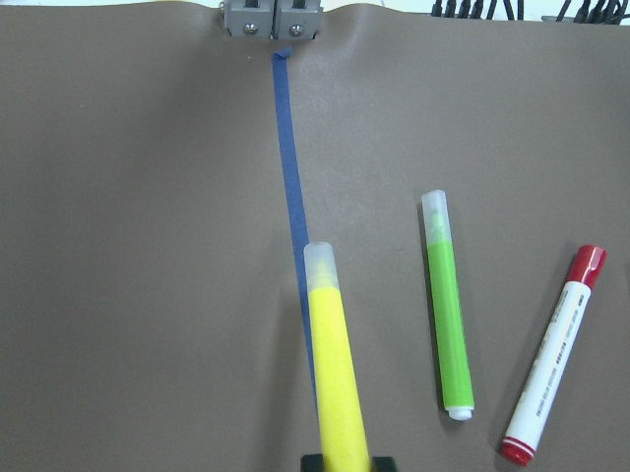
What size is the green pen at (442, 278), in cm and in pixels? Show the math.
Real span ≈ 13.6 cm
Endpoints: (432, 191), (460, 420)
Span in pixels = √((460 − 432)² + (420 − 191)²) = 231 px
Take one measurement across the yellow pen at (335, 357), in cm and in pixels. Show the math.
Real span ≈ 1.4 cm
Endpoints: (314, 360), (350, 356)
Span in pixels = √((350 − 314)² + (360 − 356)²) = 36 px
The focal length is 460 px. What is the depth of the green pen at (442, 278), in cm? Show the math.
Distance = focal length × real span / span in pixels = 460 × 13.6 / 231 = 27.1 cm
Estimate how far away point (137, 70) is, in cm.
30.5
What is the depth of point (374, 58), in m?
0.343
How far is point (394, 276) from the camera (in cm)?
27.5
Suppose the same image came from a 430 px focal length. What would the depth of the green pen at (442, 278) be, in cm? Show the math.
Distance = focal length × real span / span in pixels = 430 × 13.6 / 231 = 25.3 cm
